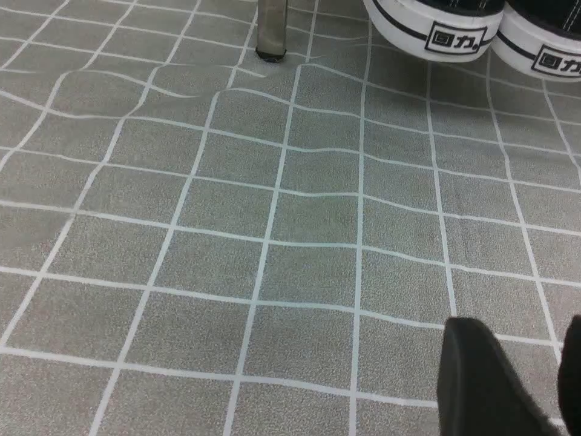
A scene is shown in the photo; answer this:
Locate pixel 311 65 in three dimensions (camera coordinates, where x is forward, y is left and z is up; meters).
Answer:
(0.425, -0.017, 0.118)

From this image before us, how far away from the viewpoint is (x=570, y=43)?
300 millimetres

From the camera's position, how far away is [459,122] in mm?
394

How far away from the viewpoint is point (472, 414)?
8.3 cm

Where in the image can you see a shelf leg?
(272,31)

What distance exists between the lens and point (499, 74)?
0.452 meters

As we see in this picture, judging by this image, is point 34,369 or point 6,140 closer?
point 34,369

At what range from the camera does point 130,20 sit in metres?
0.448

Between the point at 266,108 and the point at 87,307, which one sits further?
the point at 266,108

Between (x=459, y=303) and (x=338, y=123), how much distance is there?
0.155 meters

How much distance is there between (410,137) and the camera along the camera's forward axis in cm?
37.4

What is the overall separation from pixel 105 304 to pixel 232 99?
177 millimetres

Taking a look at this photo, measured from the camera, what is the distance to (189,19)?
460mm

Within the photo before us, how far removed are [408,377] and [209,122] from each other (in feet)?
0.671

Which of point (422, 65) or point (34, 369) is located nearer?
point (34, 369)

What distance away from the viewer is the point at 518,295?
28.3 cm

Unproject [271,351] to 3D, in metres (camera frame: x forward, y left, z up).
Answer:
(0.246, 0.009, -0.060)

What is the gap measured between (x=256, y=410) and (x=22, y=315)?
4.44 inches
